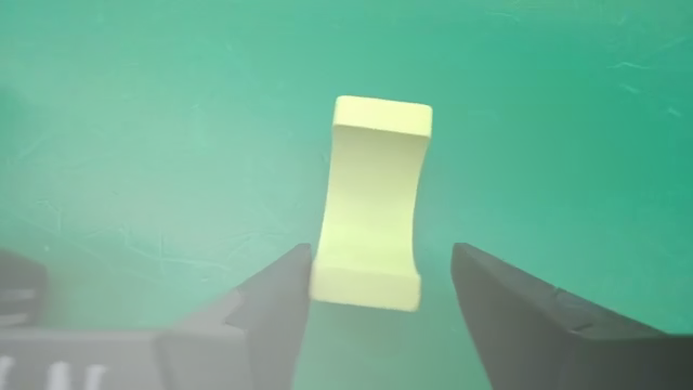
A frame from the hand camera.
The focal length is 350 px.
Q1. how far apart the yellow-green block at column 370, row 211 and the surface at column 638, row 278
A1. 10.0 cm

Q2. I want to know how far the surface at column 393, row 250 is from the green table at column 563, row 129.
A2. 8.8 cm

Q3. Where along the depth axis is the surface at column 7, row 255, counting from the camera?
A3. 9.9 cm

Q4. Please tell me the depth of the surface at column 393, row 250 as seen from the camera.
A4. 10.5 cm

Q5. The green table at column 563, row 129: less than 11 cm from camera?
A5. No

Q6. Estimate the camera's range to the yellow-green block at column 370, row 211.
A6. 11.2 cm

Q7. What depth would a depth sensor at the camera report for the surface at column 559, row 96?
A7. 13.9 cm

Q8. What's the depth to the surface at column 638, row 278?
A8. 12.3 cm

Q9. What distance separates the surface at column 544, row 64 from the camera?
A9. 14.2 cm

